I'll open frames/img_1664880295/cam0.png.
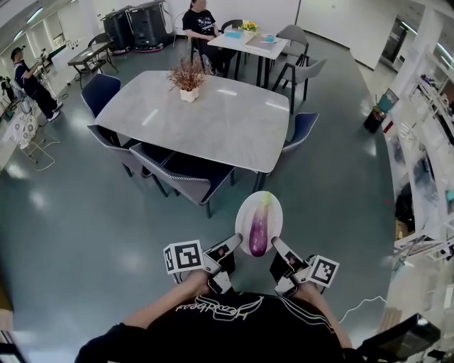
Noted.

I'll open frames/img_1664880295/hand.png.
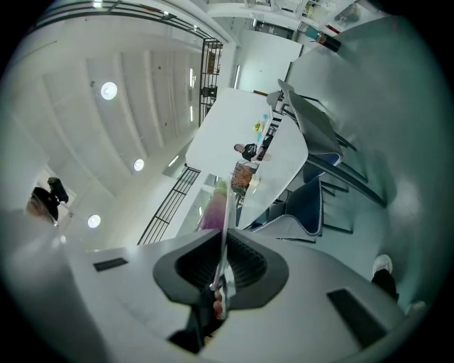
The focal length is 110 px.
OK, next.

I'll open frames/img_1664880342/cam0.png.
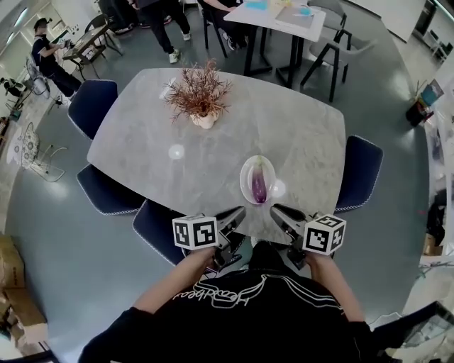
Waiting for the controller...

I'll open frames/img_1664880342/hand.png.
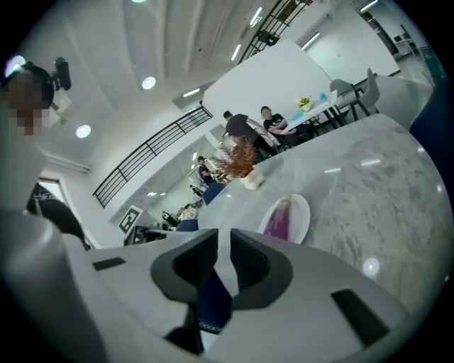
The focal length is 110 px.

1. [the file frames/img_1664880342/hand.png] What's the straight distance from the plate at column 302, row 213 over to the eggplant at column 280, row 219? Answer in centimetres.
5.3 cm
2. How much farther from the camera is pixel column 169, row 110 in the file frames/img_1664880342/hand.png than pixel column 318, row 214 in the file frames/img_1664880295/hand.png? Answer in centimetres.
368.2 cm
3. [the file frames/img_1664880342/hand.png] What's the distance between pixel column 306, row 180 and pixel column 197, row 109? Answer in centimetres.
578.5 cm
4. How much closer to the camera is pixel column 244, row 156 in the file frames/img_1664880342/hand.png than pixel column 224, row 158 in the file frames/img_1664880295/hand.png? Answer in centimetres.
416.7 cm
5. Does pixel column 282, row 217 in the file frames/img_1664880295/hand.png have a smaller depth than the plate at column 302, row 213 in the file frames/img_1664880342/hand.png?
No
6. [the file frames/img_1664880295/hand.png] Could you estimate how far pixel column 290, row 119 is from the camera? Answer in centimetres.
60.0 cm
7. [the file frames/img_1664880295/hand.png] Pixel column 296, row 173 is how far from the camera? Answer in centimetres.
38.9 cm
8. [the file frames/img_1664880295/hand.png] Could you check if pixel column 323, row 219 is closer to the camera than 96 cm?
Yes
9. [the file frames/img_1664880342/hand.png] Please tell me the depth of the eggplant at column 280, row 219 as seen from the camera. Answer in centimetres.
21.6 cm
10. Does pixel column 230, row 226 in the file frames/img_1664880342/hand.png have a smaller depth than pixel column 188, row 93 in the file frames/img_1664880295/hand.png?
Yes
